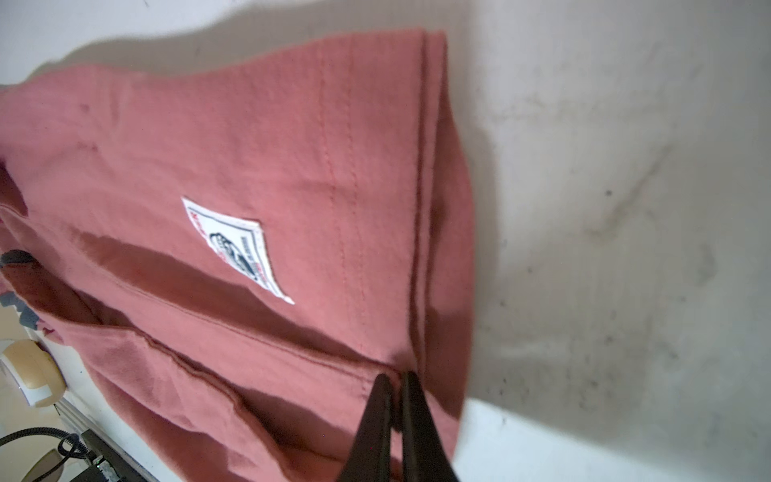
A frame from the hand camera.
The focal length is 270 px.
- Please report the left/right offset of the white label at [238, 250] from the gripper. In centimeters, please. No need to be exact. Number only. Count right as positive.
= -6
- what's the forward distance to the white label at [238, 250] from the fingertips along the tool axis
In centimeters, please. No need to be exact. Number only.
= 3
